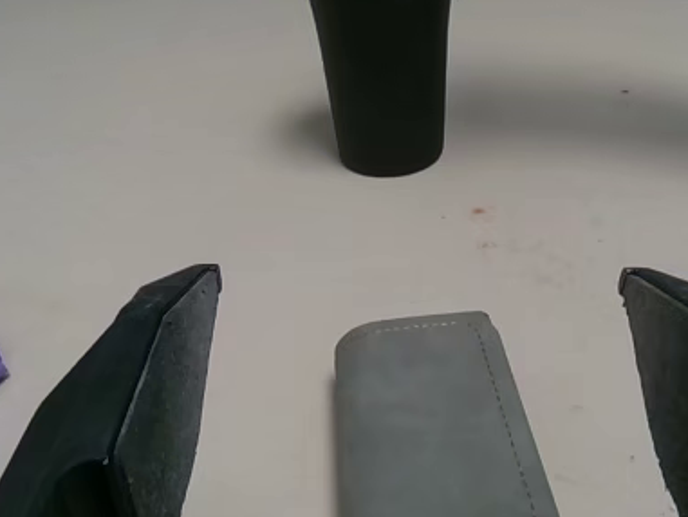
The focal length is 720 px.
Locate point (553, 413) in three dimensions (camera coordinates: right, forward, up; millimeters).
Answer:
(71, 243, -52)

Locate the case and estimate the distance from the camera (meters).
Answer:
(443,441), 0.205 meters

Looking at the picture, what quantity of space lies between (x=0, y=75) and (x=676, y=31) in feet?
1.793

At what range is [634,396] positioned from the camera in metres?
0.244

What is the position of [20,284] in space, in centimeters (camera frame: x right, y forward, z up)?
(-15.3, 33.7, -1.2)

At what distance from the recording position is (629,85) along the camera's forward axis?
44.8 centimetres

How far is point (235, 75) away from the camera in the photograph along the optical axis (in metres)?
0.535

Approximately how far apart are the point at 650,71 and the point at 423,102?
198 mm

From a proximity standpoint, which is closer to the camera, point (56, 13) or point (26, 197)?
point (26, 197)

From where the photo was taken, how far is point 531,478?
19.6 centimetres

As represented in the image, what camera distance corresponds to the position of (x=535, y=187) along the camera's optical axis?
361 mm

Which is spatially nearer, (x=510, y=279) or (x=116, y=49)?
(x=510, y=279)

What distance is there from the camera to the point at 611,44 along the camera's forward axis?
509mm

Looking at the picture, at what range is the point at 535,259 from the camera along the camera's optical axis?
0.312m

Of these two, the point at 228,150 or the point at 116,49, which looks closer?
the point at 228,150

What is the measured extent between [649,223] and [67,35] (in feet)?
1.873

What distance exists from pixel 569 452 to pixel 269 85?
361 mm

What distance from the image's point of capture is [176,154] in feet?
1.423
